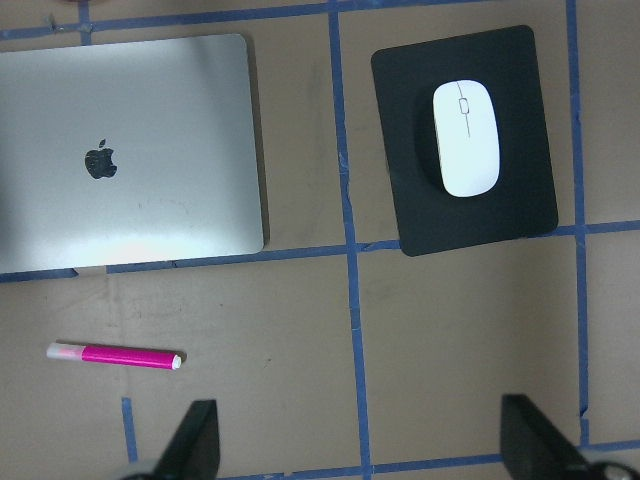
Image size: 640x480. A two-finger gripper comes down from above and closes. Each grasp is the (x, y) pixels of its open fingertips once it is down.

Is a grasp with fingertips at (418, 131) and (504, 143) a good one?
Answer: Yes

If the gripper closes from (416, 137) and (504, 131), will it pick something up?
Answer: Yes

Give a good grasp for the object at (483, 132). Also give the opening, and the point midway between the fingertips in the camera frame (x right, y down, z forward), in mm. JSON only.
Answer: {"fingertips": [[422, 146], [501, 134]], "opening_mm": 80, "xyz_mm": [140, -99, 464]}

